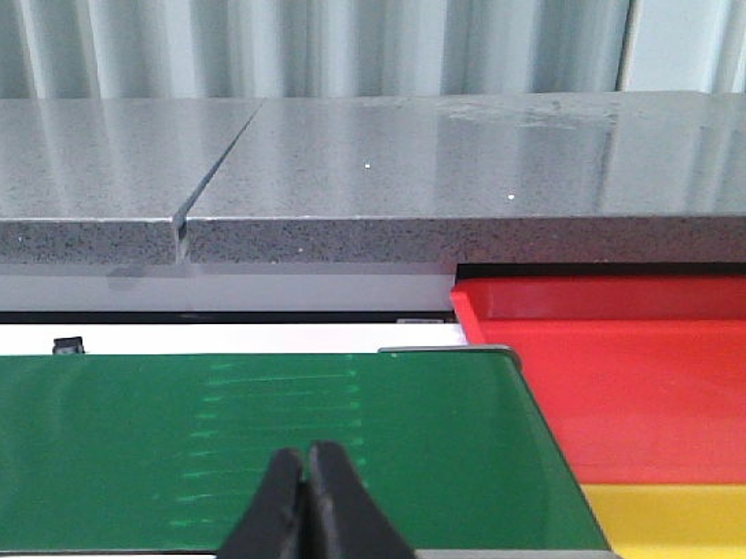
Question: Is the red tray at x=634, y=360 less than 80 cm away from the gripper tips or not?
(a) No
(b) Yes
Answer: b

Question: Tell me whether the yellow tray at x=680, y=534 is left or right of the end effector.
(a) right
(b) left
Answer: a

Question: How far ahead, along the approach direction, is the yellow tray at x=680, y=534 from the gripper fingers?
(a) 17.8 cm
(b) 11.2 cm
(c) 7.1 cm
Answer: a

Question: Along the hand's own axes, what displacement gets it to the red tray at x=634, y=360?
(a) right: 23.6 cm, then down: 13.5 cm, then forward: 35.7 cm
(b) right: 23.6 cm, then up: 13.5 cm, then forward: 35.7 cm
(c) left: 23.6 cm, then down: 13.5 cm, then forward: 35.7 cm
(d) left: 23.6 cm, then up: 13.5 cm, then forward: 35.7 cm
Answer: a

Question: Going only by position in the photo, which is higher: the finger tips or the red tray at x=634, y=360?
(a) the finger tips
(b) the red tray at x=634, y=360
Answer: b

